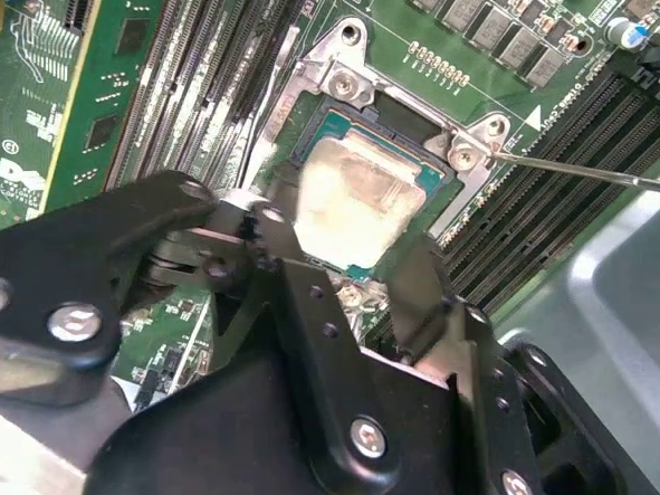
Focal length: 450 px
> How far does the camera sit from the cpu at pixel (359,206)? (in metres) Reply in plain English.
From the lens, the cpu at pixel (359,206) is about 0.152 metres away.
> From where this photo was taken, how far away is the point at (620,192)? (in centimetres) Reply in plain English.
The z-distance from the camera to the point at (620,192) is 15.9 centimetres.
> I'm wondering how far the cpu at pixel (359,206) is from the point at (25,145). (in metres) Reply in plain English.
The direct distance between the point at (25,145) and the cpu at pixel (359,206) works out to 0.116 metres.
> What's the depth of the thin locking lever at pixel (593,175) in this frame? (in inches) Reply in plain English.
The thin locking lever at pixel (593,175) lies at roughly 6.0 inches from the camera.
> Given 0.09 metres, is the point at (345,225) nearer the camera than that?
no
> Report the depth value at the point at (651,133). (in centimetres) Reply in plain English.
Measured from the camera, the point at (651,133) is 14.4 centimetres away.
